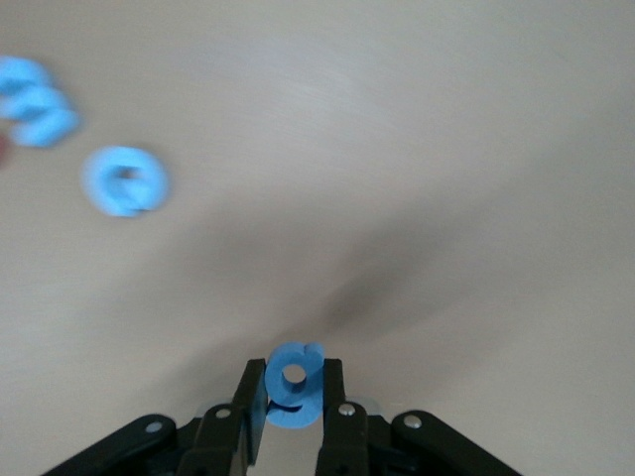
- How far away does the blue letter at [293, 394] sit from the point where this was shot?
- approx. 0.150 m
- What's the distance to the spot at pixel [292, 286] from the camera position?
- approx. 0.190 m
- Is it the case that the spot at pixel [271, 382] lies farther from the camera than the spot at pixel [497, 397]? Reply YES or NO.
- NO
- How far does the spot at pixel [460, 205] lie from the point of view of this shot?
- approx. 0.186 m
